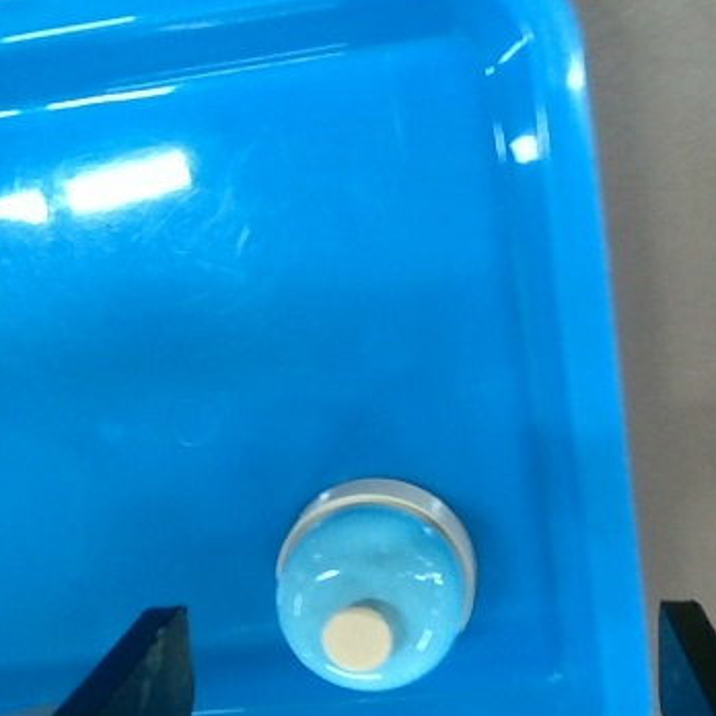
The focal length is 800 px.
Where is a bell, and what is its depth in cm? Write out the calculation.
Location: (373, 583)
Endpoints: (376, 478), (376, 690)
Span in the image = 690 − 478 = 212 px
True span ≈ 6.1 cm
Distance from the camera = focal length × true span / span in the image = 800 × 6.1 / 212 = 23.0 cm
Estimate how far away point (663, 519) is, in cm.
25.7
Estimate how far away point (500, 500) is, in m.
0.256
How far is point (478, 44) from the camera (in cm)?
22.8
